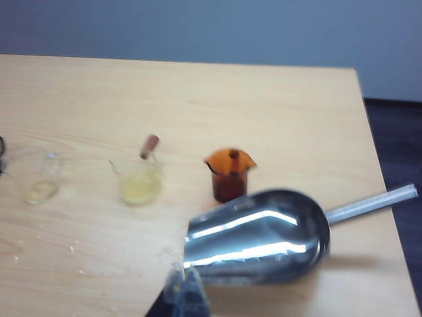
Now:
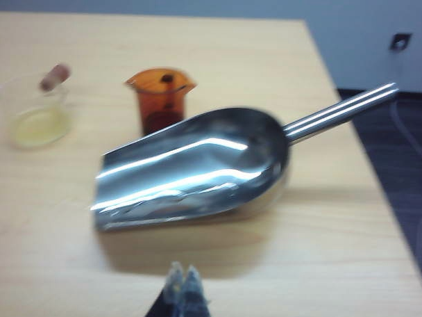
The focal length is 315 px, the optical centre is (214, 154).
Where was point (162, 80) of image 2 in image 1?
[229, 157]
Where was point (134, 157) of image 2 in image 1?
[212, 224]
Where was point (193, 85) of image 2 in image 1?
[254, 164]
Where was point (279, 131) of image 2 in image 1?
[322, 215]
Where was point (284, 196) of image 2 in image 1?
[325, 262]
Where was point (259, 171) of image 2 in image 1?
[306, 247]
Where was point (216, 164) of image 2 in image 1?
[273, 235]
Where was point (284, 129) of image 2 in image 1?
[326, 214]
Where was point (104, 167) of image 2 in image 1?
[189, 230]
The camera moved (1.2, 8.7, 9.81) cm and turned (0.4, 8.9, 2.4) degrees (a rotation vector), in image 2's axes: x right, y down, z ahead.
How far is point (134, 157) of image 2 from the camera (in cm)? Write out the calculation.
Match in image 1: (212, 224)
Lens distortion: small
Without the rotation = (212, 224) rotated by (-0.4, -8.9, -2.4) degrees = (166, 228)
Parallax in y = 228 - 157 = 71 px
Pixels from centre = 228 - 154 = 74 px
Depth = (focal length × move down - pixels from centre × move ahead) / parallax = (315 × 8.7 - 74 × 9.81) / 71 = (2740.5 - 725.94) / 71 = 2014.56 / 71 = 28.4 cm
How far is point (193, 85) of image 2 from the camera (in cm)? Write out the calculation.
Match in image 1: (254, 164)
Lens distortion: small
Without the rotation = (254, 164) rotated by (-0.4, -8.9, -2.4) degrees = (205, 165)
Parallax in y = 165 - 85 = 80 px
Pixels from centre = 165 - 154 = 11 px
Depth = (focal length × move down - pixels from centre × move ahead) / parallax = (315 × 8.7 - 11 × 9.81) / 80 = (2740.5 - 107.91) / 80 = 2632.59 / 80 = 32.9 cm
